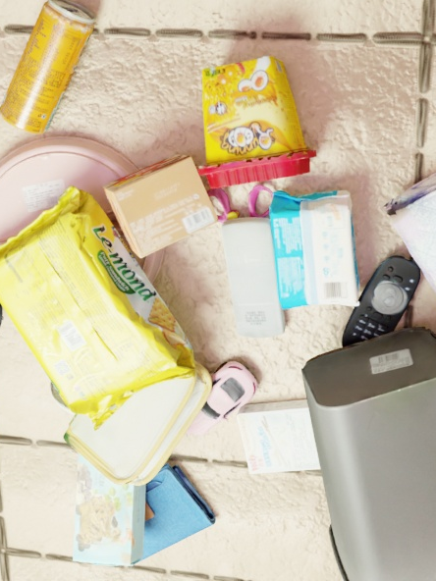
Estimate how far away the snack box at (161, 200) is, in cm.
97.6
